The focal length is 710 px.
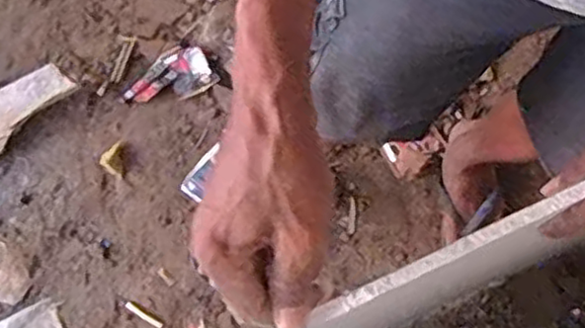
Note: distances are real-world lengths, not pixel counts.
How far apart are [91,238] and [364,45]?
760 millimetres

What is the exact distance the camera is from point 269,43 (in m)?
0.348

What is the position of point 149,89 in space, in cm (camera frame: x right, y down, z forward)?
(-26.1, -13.6, 131.8)

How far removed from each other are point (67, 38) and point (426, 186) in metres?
0.718

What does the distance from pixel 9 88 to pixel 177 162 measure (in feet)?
1.024

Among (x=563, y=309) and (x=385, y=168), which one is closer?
(x=563, y=309)

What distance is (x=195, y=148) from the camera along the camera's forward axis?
4.226 ft

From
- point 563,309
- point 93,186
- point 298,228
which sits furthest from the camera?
point 93,186

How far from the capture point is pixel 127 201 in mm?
1261

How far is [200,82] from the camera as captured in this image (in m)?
1.315

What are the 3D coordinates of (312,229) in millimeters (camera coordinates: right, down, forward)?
(10, 32, 345)

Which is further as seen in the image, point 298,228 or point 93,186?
point 93,186

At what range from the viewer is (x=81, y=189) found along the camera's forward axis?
1.271 metres

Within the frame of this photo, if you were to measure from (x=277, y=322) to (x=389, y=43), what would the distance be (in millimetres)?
336

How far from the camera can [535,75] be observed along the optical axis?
780 mm

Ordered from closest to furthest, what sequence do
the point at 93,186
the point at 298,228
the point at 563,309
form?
the point at 298,228 < the point at 563,309 < the point at 93,186

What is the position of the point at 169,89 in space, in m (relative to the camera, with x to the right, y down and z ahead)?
(-0.224, -0.136, 1.314)

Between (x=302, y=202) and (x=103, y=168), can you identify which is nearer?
(x=302, y=202)

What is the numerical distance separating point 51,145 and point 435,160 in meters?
0.678

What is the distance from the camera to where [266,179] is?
346mm

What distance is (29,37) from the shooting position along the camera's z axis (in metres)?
1.353

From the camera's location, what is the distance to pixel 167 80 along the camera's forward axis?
52.05 inches

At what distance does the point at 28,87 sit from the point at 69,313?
0.397 m
